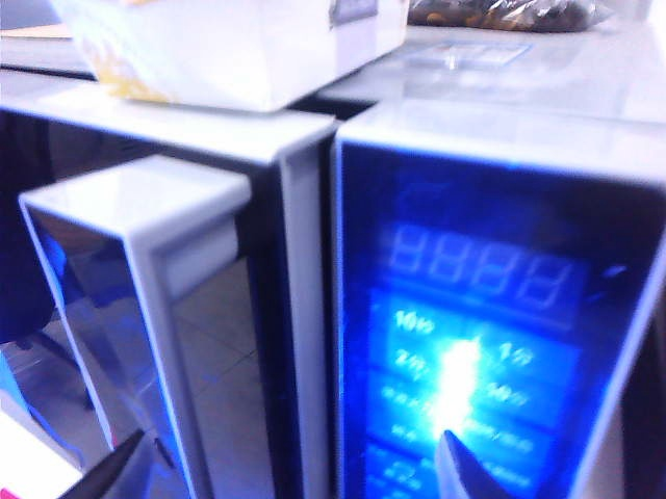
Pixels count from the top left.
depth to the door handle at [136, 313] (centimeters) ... 10.0
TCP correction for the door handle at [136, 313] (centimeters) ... 3.4 left, 1.7 up
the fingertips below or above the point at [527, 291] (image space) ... below
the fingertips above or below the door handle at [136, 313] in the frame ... below
